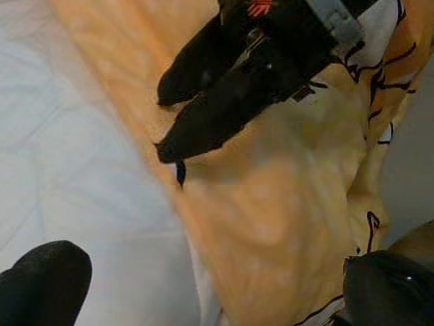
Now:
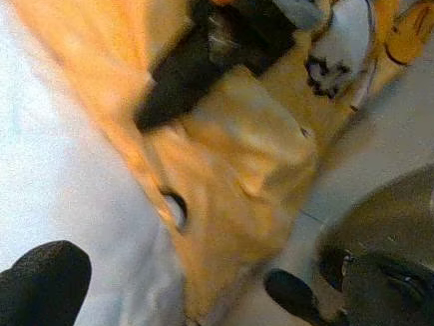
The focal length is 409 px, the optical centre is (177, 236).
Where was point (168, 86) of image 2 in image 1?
moved
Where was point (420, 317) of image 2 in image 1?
on the gripper
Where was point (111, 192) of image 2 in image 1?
[149, 296]
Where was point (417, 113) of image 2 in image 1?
[431, 129]
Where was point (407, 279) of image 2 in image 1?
on the gripper
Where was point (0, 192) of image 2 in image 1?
hidden
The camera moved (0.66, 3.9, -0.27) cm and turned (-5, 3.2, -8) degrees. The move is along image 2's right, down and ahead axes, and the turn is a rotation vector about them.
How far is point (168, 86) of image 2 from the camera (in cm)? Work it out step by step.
Match in image 1: it moved, so can't triangulate
Depth by eye: about 23.5 cm
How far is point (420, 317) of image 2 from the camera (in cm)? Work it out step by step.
Match in image 1: it moves with the camera, so can't triangulate
Depth by eye: about 7.3 cm
